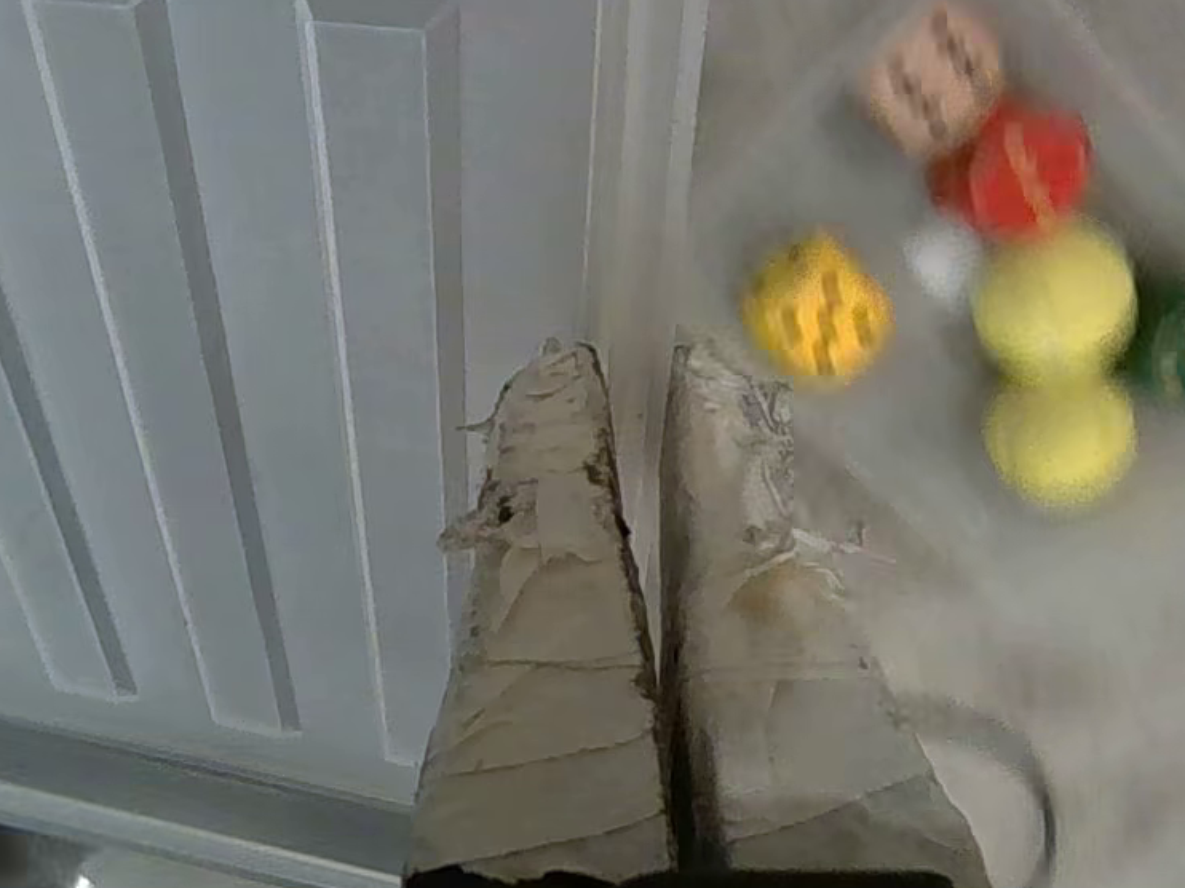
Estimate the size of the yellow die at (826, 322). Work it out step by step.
Actual size ≈ 6.1 cm
Edge pixels: (767, 262), (867, 363)
Size in pixels = √((867 − 767)² + (363 − 262)²) = 142 px
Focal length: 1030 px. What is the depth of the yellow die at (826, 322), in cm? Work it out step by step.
Depth = focal length × actual size ÷ size in pixels = 1030 × 6.1 ÷ 142 = 44.2 cm
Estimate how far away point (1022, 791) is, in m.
0.636
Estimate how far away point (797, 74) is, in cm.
43.7
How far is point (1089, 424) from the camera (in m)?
0.452
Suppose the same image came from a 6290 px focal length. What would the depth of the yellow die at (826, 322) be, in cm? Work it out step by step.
Depth = focal length × actual size ÷ size in pixels = 6290 × 6.1 ÷ 142 = 270.2 cm
